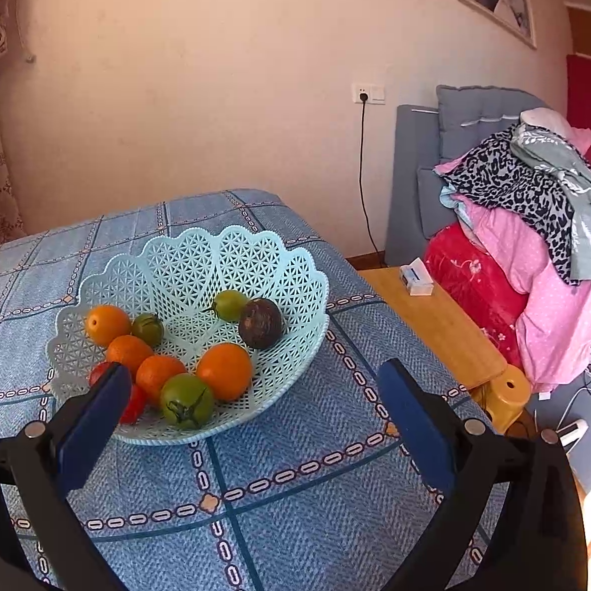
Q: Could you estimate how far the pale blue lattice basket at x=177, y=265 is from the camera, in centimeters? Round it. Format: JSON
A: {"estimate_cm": 30}
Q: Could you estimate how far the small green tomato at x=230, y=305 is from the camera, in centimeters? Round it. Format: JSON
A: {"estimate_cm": 26}
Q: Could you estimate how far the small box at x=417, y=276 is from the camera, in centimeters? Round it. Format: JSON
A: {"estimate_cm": 99}
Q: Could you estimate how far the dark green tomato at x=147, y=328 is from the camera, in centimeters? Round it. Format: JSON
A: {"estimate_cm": 24}
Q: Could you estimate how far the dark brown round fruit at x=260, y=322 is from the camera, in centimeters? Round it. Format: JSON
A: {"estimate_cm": 22}
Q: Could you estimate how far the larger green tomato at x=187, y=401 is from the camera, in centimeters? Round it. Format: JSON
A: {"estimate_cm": 16}
